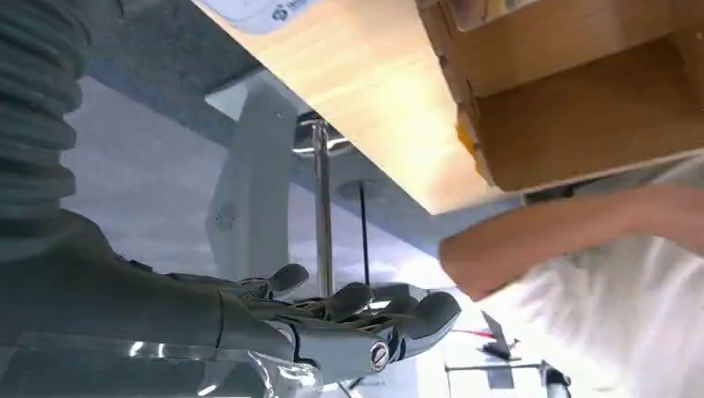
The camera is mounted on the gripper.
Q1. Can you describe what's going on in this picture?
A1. A dark grey robotic hand reaches in from the left, near a light wooden surface with an open brown box at its edge. A person in a pale top is on the right, with a bare arm in view. The view is tilted, and a metal pole and a grey floor can be seen in the background.

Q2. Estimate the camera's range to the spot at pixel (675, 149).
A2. 18.6 centimeters

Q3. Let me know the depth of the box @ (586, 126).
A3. 20.8 centimeters

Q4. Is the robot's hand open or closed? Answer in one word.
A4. Open

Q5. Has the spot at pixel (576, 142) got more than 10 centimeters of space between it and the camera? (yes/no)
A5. Yes

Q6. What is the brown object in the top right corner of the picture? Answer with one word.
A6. Box

